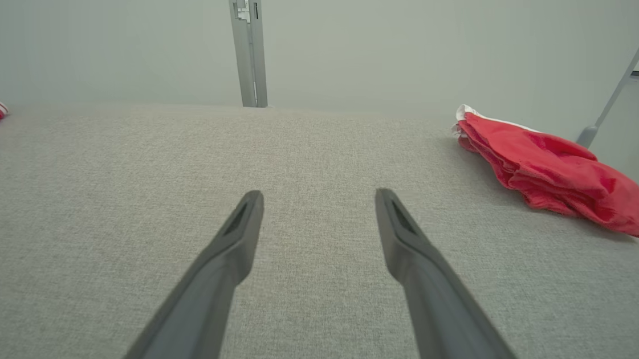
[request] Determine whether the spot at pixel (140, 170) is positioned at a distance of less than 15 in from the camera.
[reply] Yes.
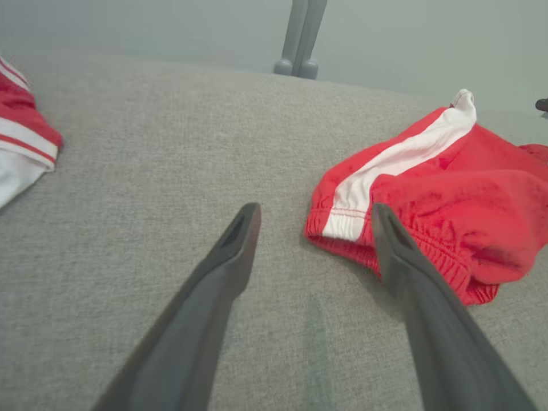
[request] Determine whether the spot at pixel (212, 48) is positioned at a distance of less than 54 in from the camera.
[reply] Yes.
